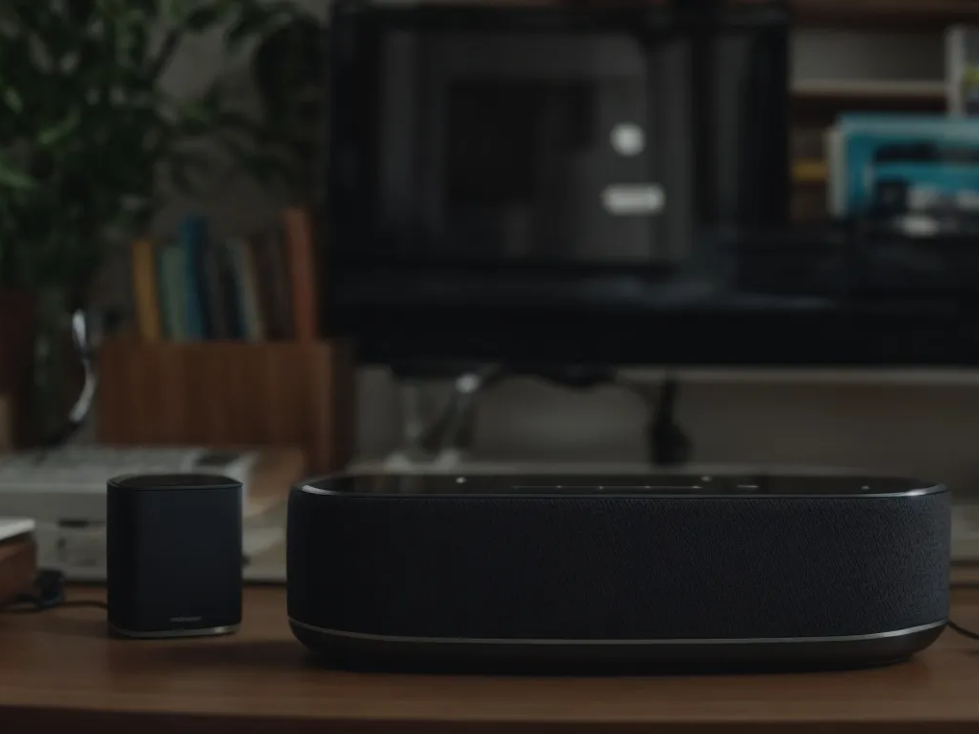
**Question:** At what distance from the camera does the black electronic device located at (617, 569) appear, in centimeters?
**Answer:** 133.3 centimeters

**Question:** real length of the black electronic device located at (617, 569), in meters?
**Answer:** 0.334 meters

